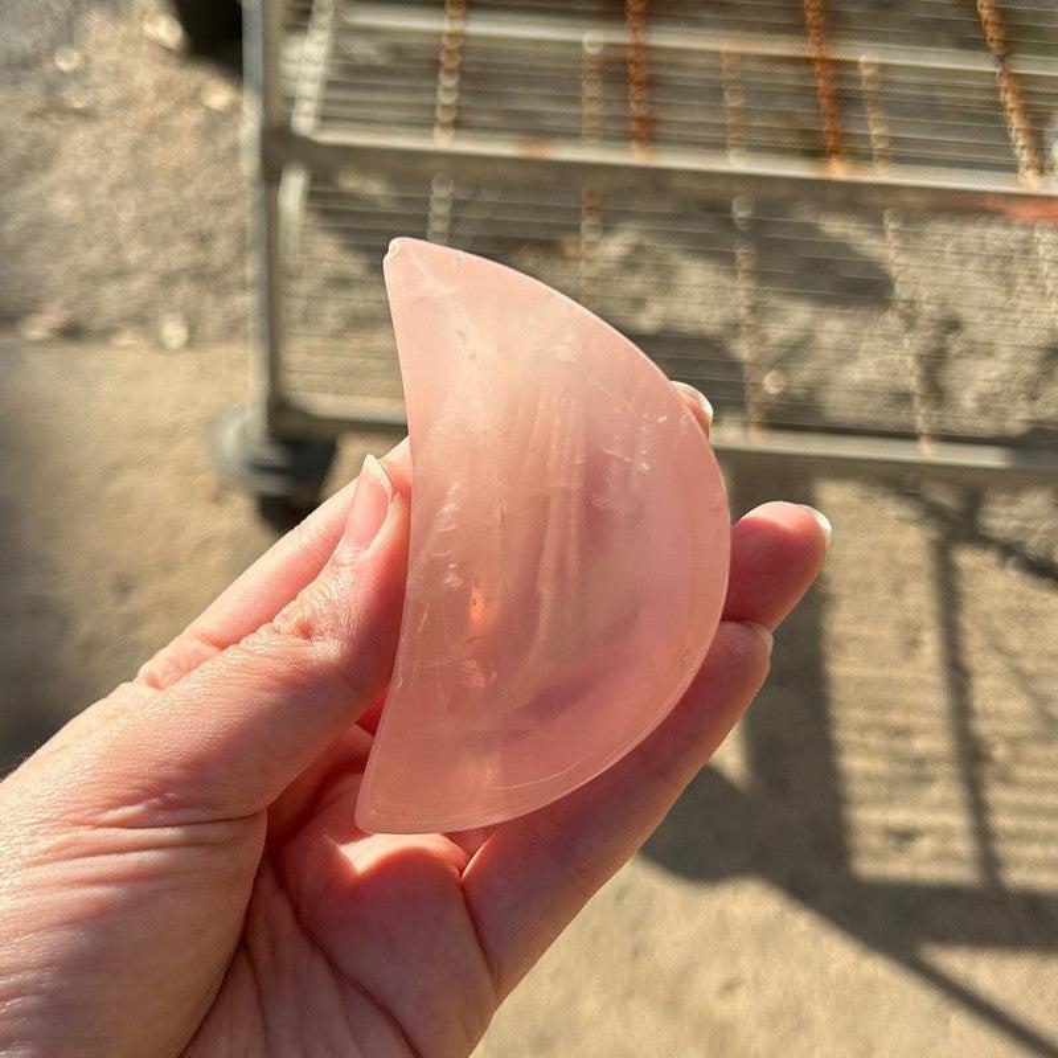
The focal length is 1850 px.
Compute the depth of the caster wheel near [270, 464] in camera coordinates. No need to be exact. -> 1.5 m
